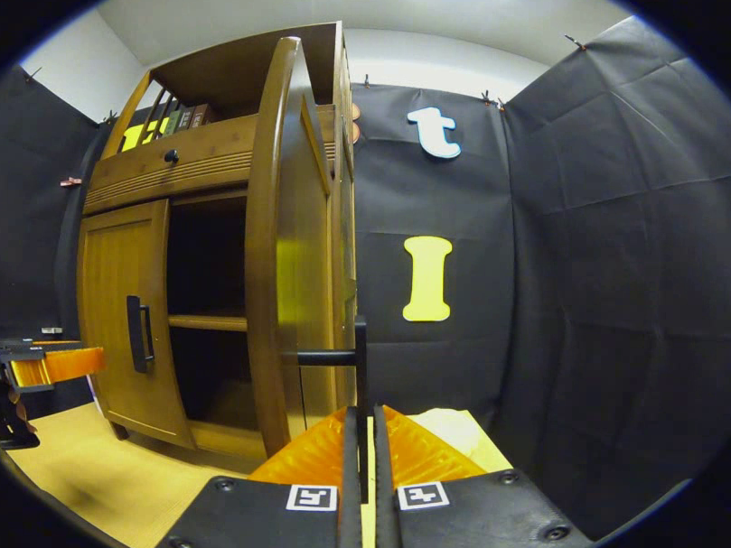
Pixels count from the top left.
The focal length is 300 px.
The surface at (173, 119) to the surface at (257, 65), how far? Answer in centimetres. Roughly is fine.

32 cm

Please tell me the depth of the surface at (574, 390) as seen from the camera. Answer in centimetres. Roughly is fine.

61 cm

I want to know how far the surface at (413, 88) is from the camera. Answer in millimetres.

1016 mm

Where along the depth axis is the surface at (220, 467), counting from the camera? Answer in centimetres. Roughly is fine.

43 cm

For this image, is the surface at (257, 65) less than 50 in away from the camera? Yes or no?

yes

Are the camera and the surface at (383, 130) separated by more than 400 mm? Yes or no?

yes

